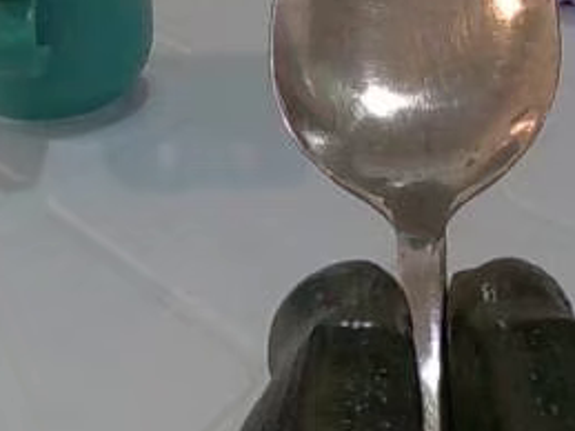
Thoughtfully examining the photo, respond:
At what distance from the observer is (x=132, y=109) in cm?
32.6

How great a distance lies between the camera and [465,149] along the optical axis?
116 millimetres

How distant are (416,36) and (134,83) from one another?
215 mm

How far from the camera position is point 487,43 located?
4.57 inches

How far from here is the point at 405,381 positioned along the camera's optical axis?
0.072 meters

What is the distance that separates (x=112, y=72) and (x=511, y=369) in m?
0.252

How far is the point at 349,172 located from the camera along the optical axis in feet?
0.393

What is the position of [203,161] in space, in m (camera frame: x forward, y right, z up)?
(0.294, -0.027, 0.017)

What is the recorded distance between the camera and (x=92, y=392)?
202mm

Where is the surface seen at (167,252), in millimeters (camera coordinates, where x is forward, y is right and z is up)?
(250, -33, -10)

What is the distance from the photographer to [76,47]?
28.5 cm

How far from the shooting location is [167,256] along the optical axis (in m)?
0.247

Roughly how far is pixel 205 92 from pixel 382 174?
23.1 cm

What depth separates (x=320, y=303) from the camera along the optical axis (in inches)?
3.45

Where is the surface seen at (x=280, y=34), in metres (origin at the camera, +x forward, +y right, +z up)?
(0.125, -0.001, 0.025)
